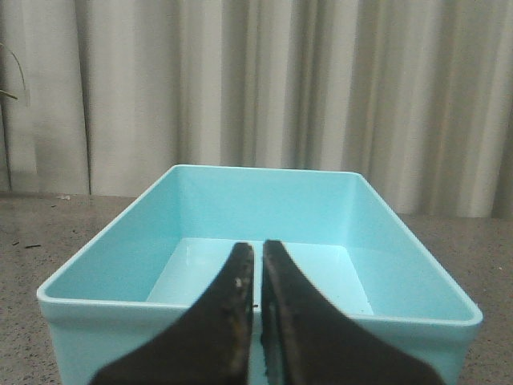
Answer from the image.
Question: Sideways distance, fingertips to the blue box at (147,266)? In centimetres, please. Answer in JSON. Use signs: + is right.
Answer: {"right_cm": -10}

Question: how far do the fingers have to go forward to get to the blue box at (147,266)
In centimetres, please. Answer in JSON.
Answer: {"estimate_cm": 24}

